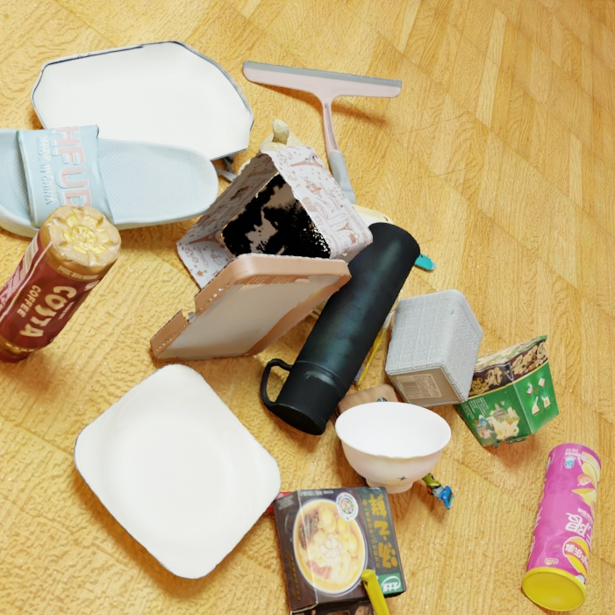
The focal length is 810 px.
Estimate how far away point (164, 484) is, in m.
0.699
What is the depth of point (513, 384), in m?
0.974
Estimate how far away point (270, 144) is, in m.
0.952
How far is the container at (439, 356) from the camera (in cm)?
96.8
